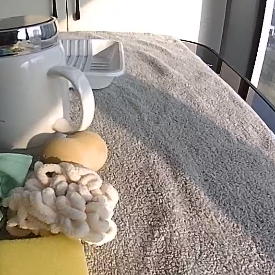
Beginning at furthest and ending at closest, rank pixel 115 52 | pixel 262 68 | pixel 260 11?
pixel 262 68 → pixel 260 11 → pixel 115 52

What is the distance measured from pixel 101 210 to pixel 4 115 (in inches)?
4.94

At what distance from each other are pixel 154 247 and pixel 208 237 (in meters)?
0.043

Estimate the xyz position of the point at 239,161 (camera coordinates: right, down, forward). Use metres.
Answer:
(0.106, 0.019, 0.292)

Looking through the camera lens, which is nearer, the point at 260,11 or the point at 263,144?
the point at 263,144

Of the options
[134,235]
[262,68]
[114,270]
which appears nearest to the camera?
[114,270]

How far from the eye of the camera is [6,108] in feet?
0.748

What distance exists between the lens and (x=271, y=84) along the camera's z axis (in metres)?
0.895

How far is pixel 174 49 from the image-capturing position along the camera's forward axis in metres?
0.635

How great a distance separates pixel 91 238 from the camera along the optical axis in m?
0.160

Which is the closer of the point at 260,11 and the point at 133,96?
the point at 133,96

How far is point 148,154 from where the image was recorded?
0.917ft

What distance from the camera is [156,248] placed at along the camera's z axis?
18.9cm

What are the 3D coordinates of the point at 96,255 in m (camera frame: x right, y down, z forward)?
(-0.026, 0.077, 0.179)

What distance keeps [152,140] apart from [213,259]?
0.145 metres

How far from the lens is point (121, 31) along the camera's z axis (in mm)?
826

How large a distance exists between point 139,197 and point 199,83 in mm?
287

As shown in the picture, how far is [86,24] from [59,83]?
62.9cm

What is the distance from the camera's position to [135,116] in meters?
0.343

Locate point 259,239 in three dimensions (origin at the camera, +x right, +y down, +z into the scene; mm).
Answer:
(98, 72, 207)

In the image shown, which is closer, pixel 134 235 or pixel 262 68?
pixel 134 235

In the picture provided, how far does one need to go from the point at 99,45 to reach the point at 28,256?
451 mm

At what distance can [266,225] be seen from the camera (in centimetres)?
22.1
